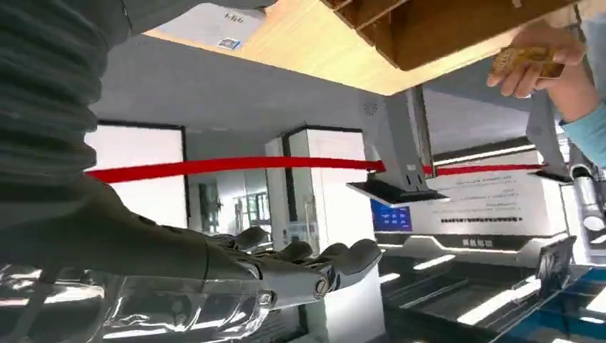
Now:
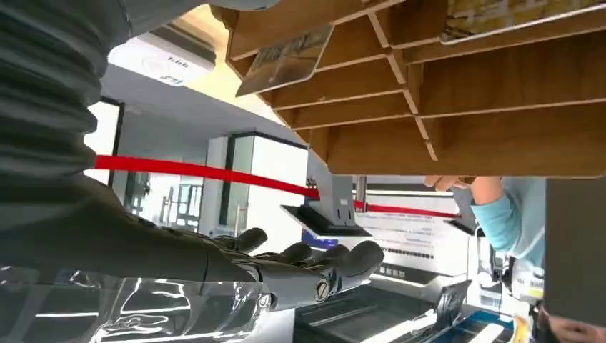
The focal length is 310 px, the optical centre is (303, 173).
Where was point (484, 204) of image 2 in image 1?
[577, 119]
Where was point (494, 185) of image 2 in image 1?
[586, 94]
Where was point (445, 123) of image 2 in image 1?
out of view
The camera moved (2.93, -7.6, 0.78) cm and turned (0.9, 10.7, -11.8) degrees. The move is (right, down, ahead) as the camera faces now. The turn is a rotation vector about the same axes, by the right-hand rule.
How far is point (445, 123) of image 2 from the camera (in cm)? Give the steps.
In image 1: out of view, so can't triangulate
Depth by eye ≈ 23.9 cm
